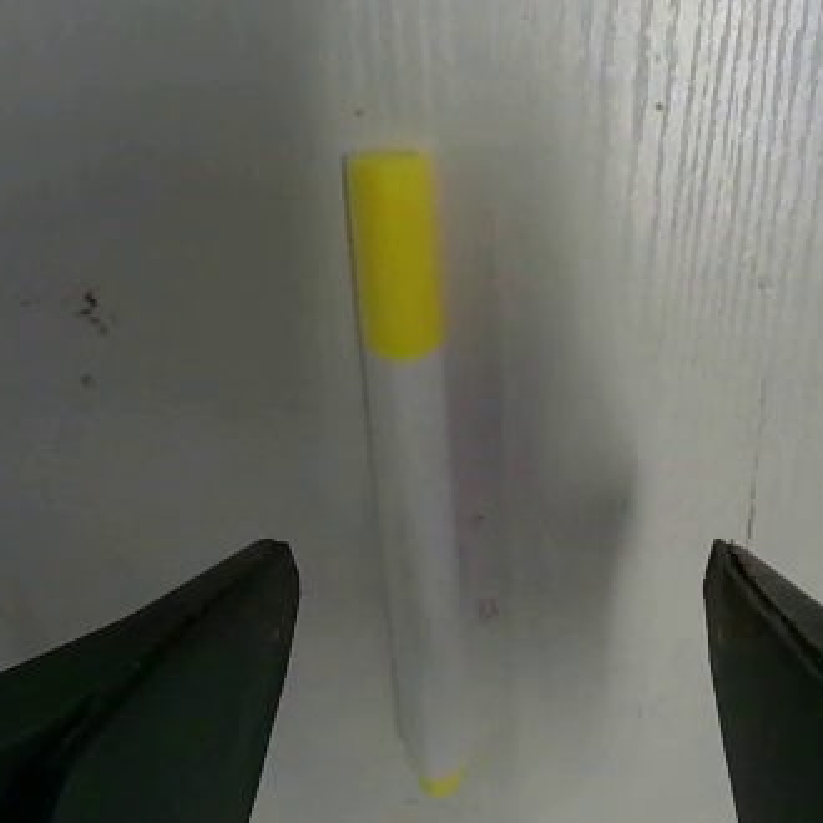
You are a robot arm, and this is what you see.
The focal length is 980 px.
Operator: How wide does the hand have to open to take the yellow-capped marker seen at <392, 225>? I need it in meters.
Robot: 0.013 meters
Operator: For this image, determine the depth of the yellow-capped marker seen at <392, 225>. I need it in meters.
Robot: 0.149 meters
